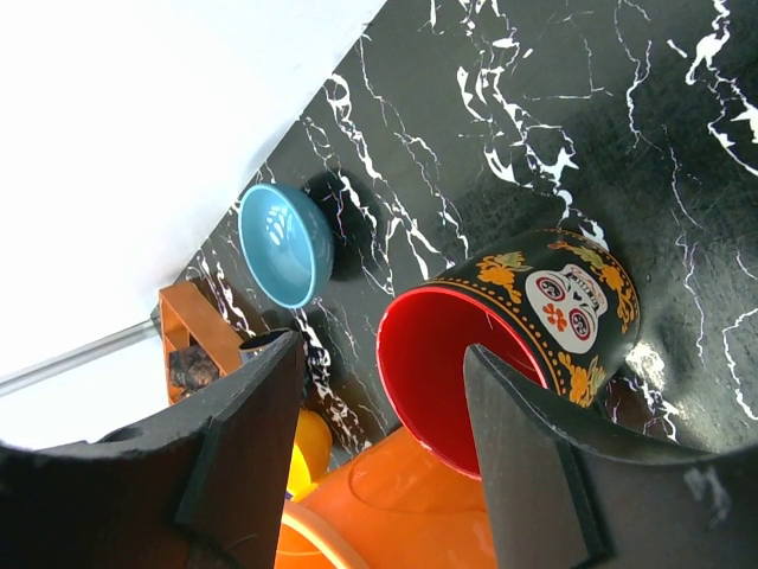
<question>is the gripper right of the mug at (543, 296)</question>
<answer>No</answer>
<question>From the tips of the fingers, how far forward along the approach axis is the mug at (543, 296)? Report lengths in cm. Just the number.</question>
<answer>5.0</answer>
